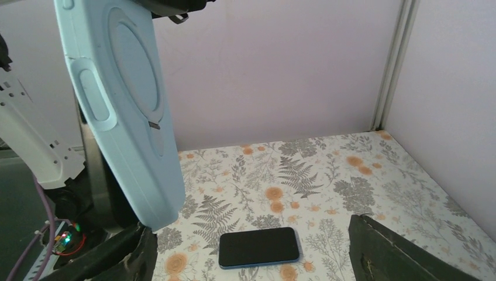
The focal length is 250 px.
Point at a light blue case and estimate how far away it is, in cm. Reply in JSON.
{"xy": [106, 26], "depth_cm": 9.8}
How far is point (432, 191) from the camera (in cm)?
55.4
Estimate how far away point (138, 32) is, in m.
0.14
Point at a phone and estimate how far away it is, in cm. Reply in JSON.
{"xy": [265, 247], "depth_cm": 46.7}
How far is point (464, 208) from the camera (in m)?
0.52
